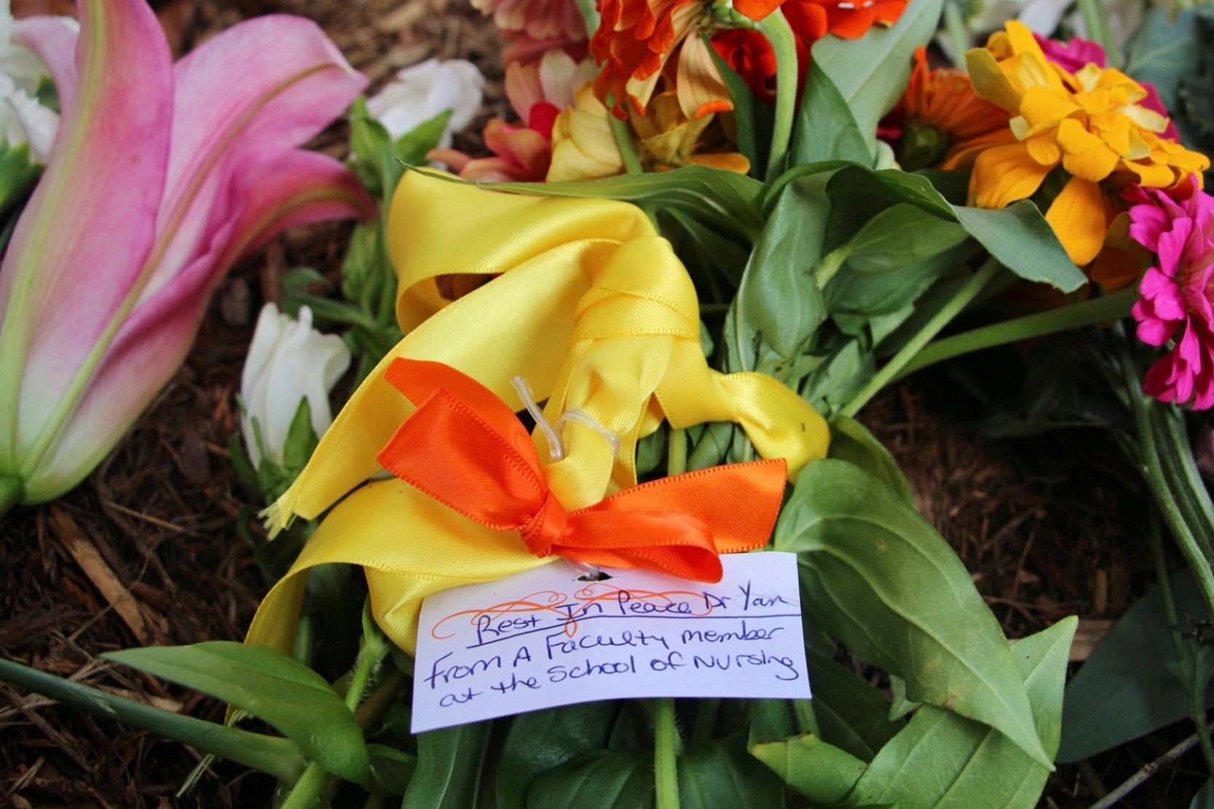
please estimate depth for the orange ribbon bow seen at (521, 500)
(Unit: mm) Digits only.

309

Between the pink lily petal seen at (191, 295) and the orange ribbon bow seen at (521, 500), what's the distance in mm? Digits only.

157

What's the depth of the yellow ribbon seen at (497, 334) in this frame in mm? Digits only.

337

how far is it the handwritten note card seen at (607, 640) to the yellow ribbon seen at (497, 334)
(Unit: mm) Digits only.

76

Which one is more in the foreground, the pink lily petal seen at (191, 295) or the handwritten note card seen at (607, 640)?

handwritten note card

Please estimate the real-world length of the handwritten note card seen at (607, 640), taking its longest visible dimension. (Unit: mm) Digits only.

83

how long is the orange ribbon bow seen at (521, 500)
(Unit: mm) Digits only.

82

